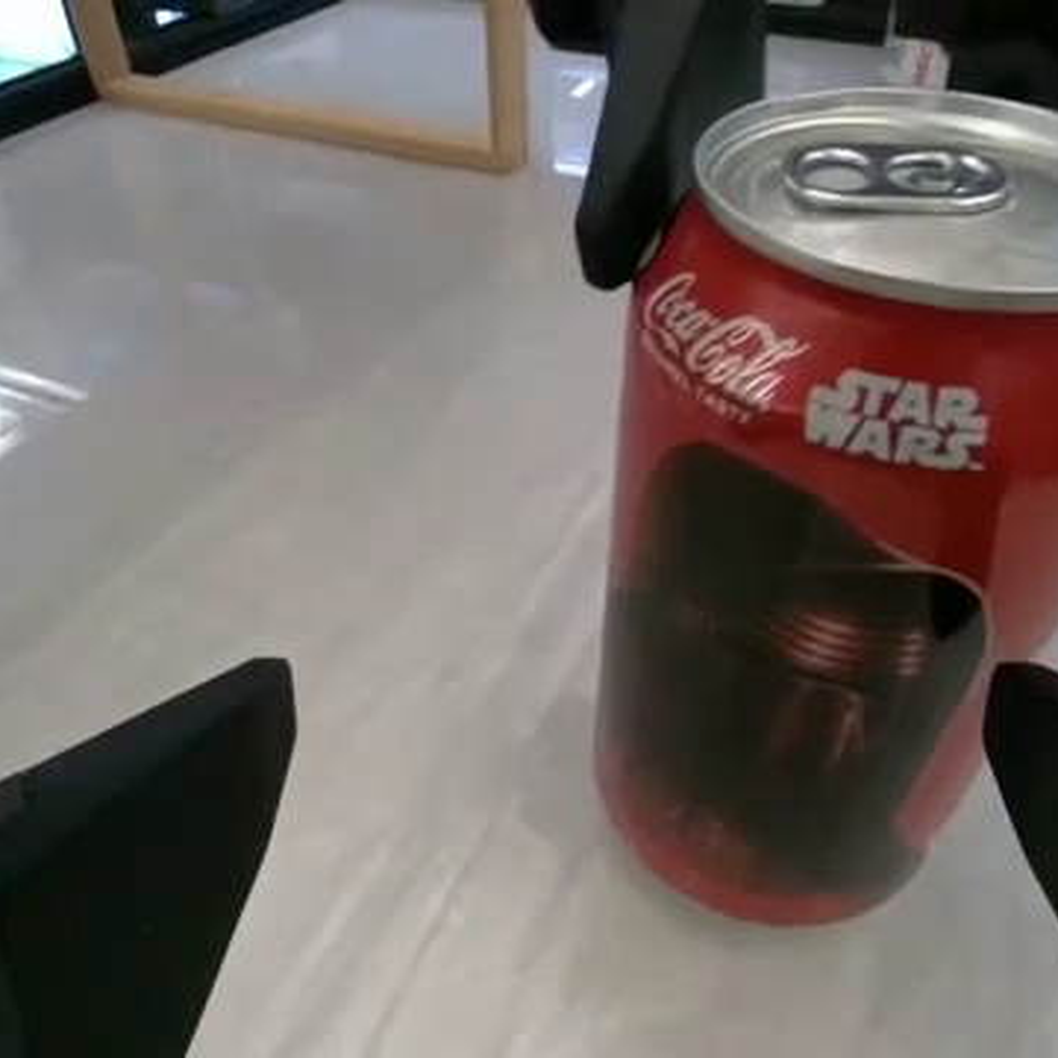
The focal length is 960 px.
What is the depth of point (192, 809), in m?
0.082
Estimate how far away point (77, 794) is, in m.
0.071
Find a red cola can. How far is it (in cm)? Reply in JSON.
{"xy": [906, 368], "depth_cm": 9.6}
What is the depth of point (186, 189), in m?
0.418
